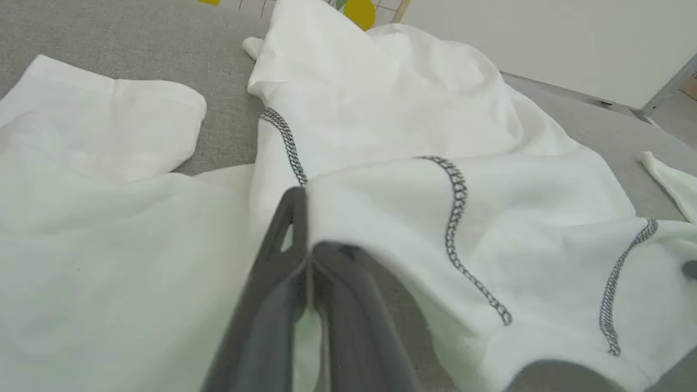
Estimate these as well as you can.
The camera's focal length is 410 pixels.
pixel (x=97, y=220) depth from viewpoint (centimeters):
16
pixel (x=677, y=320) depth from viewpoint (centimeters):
27
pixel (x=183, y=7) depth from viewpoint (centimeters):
34
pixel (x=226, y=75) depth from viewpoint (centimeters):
29
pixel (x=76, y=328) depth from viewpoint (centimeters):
14
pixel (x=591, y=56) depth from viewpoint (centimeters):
139
